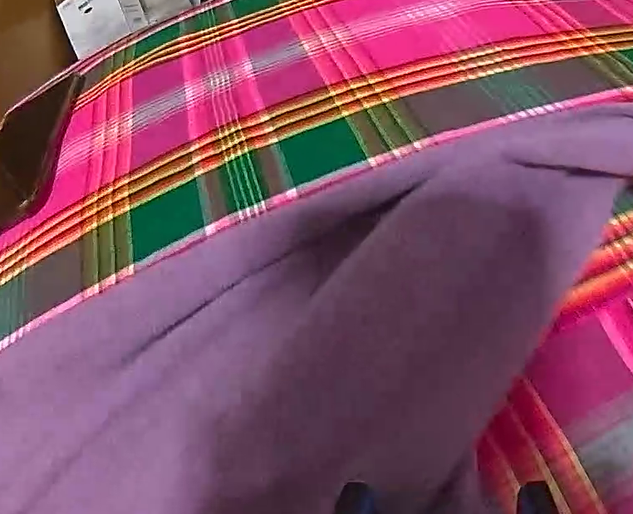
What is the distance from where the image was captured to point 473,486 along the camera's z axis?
0.131 meters

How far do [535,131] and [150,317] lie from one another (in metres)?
0.141

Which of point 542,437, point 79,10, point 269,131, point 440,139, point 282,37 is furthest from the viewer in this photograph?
point 79,10

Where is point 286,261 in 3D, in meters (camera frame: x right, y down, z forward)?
(-0.011, 0.001, 0.177)

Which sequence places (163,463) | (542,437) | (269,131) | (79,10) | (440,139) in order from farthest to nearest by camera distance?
(79,10) > (269,131) > (440,139) > (163,463) > (542,437)

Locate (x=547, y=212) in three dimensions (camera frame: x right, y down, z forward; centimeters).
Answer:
(7.2, -1.6, 15.0)

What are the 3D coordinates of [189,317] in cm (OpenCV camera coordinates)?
(-4.5, 2.0, 17.6)

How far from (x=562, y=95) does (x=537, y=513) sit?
0.211 metres

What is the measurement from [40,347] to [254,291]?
0.091 metres

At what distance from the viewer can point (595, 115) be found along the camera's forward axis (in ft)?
0.460

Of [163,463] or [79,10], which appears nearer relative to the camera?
[163,463]

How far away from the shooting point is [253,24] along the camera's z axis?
0.340 m

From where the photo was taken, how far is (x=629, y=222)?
17.4 centimetres

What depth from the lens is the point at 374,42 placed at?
286 mm

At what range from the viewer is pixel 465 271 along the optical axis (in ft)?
0.503

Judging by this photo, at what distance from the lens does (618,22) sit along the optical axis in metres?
0.272

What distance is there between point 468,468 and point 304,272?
0.084 meters

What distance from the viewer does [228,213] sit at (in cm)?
22.3

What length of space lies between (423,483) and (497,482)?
0.075ft

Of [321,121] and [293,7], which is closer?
[321,121]

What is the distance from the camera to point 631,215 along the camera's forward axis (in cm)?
17.6

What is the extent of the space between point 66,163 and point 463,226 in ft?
0.832

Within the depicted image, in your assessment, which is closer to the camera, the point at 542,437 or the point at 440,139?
the point at 542,437
